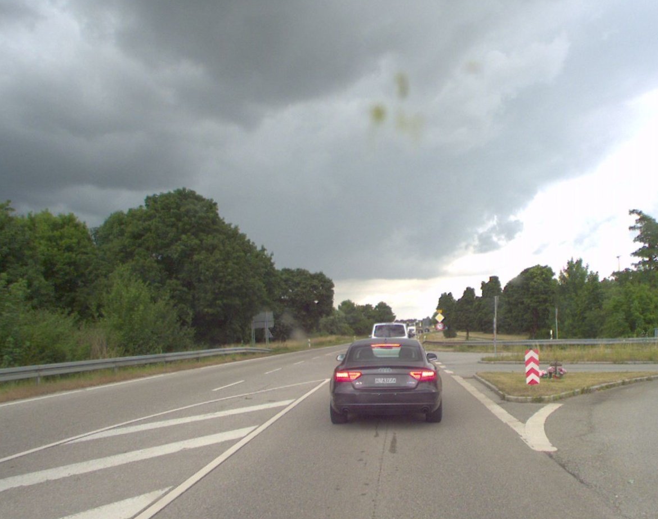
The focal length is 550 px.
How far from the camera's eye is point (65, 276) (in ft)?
136

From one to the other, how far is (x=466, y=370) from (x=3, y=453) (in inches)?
619

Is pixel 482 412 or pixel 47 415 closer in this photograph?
pixel 482 412

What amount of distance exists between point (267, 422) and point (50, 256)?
3775 cm

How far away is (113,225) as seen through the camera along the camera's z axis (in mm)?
44613

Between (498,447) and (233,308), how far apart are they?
33.3 meters

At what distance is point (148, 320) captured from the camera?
87.2 feet

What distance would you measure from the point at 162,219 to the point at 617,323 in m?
32.0

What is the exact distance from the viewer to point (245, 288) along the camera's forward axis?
38951mm

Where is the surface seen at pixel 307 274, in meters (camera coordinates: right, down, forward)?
(-2.59, 2.12, 73.58)

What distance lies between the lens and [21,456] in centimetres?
717

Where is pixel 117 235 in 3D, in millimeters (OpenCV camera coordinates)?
(-15878, -1618, 44162)

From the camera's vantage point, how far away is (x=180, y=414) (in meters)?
10.4

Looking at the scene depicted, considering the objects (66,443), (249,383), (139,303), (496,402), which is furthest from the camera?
(139,303)

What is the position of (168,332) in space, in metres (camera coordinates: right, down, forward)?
(-7.60, 3.53, 26.99)

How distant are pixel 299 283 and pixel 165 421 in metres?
62.1

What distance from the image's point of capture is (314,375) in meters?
19.1

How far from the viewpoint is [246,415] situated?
393 inches

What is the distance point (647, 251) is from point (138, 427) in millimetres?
39340

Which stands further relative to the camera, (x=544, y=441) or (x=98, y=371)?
(x=98, y=371)

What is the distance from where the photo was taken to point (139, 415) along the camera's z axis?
34.1ft

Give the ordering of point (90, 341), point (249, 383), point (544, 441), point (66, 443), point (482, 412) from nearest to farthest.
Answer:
point (544, 441)
point (66, 443)
point (482, 412)
point (249, 383)
point (90, 341)

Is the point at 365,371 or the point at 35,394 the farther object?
the point at 35,394
